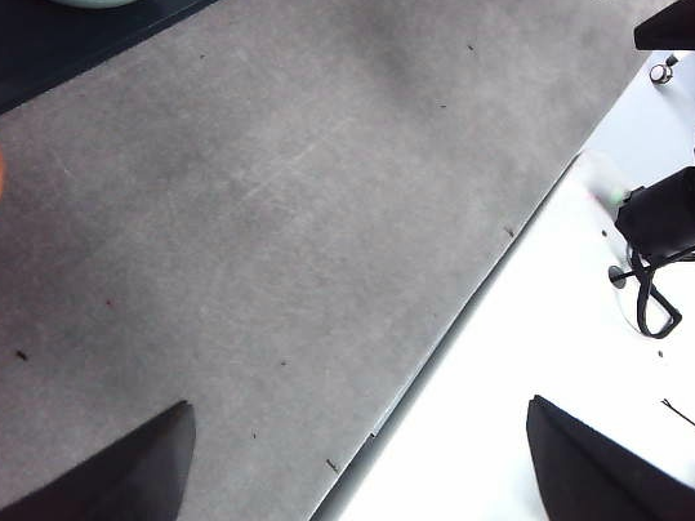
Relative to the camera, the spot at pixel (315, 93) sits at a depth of 38.9 cm.
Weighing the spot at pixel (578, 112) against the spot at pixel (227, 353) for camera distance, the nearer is the spot at pixel (227, 353).
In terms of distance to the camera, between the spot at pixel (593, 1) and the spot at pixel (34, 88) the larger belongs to the spot at pixel (593, 1).
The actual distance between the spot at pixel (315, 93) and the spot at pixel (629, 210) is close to 27.9 cm.
